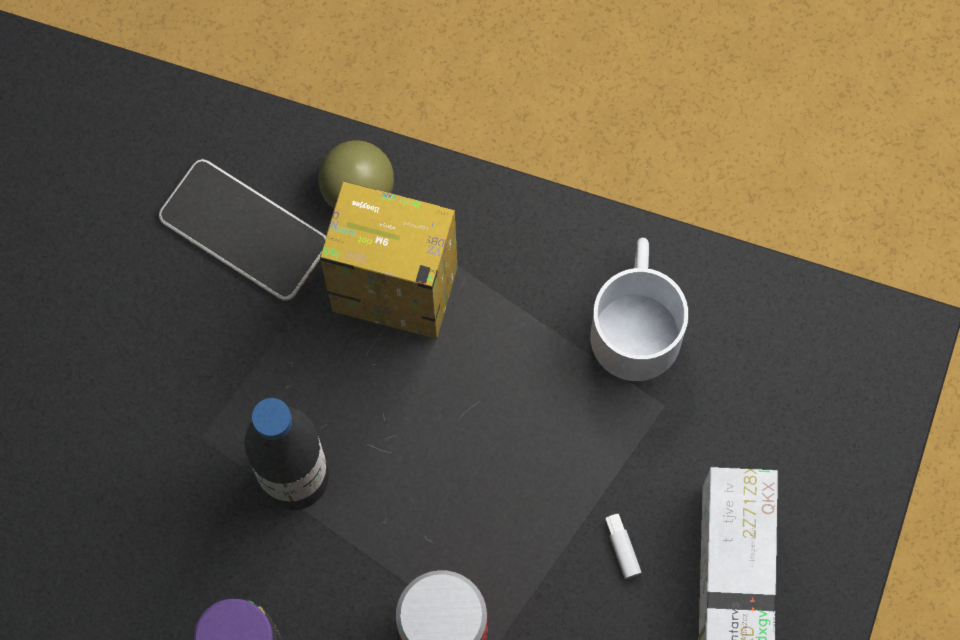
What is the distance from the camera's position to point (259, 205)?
2.219 m

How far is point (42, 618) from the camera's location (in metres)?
2.132

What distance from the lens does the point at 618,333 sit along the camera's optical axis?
2.190m

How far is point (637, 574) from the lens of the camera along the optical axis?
213.2 centimetres

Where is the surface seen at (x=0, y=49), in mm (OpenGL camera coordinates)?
(-437, 246, -2268)

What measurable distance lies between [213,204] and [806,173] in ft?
3.957

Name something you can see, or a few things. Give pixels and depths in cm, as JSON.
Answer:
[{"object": "mug", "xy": [638, 321], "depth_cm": 219.2}, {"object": "box", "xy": [390, 259], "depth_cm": 203.7}]

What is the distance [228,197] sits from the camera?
2.221 metres

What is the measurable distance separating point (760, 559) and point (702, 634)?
0.084 meters

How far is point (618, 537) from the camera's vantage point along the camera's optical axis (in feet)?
7.001

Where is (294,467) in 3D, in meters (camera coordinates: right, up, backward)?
(-0.150, -0.119, -2.013)

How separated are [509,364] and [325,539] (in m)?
0.222

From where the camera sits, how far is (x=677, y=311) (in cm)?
216.2

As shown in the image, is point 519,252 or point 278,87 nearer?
point 519,252

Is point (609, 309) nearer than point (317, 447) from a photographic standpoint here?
No

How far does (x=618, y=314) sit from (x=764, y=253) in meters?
0.143

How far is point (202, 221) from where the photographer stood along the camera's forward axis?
2.215m

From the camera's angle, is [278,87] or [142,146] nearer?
[142,146]
